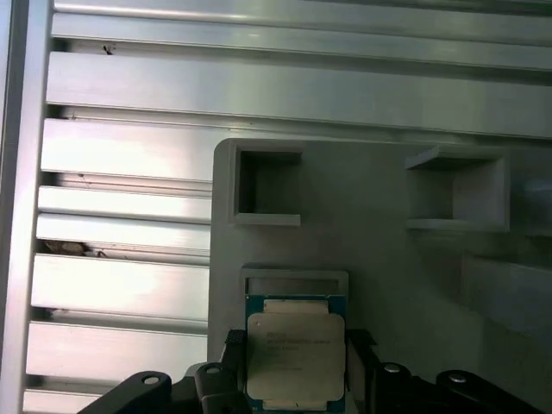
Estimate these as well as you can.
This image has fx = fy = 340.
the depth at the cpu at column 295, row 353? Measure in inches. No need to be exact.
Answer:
~6 inches
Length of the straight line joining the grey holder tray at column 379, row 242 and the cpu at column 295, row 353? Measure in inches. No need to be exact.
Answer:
~3 inches
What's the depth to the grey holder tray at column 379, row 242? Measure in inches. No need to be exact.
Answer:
~7 inches
